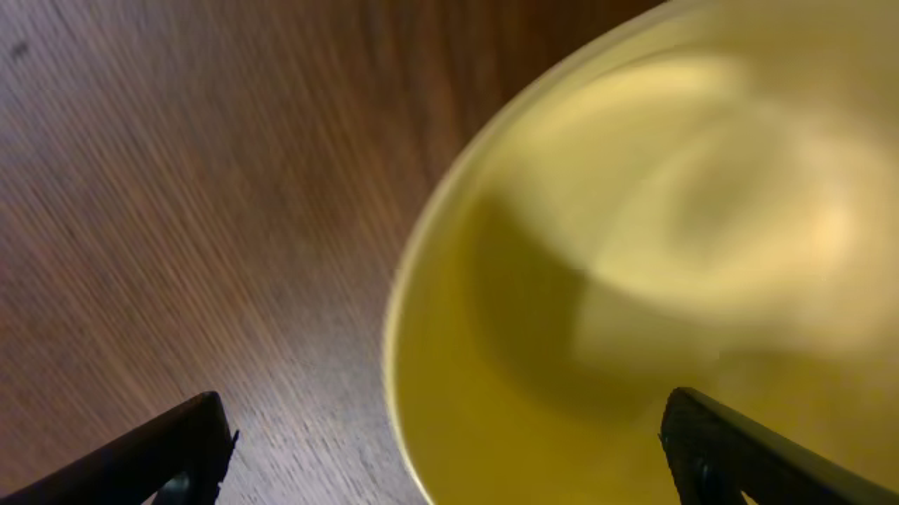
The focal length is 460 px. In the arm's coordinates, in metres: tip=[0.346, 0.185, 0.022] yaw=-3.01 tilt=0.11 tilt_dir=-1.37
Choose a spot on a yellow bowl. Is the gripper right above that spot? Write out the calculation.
Yellow bowl: at (526, 420)
Spot straight below the gripper: (445, 414)
Offset right in the picture ≈ 0.022 m
Offset up in the picture ≈ -0.020 m
Picture right, in the arm's axes = (cos(yaw), sin(yaw)) = (cos(-3.01), sin(-3.01)) = (-0.991, -0.131)
Picture up, in the arm's axes = (-sin(yaw), cos(yaw)) = (0.131, -0.991)
Move = offset right × picture right + offset up × picture up = 0.022 × (-0.991, -0.131) + (-0.020) × (0.131, -0.991) = (-0.024, 0.017) m
New position = tip + move = (0.346, 0.185) + (-0.024, 0.017) = (0.322, 0.202) m
Length of the move = √((-0.024)² + 0.017²) = 0.029 m
Lined up (within 0.02 m)? 0.029 ≥ 0.02, so no
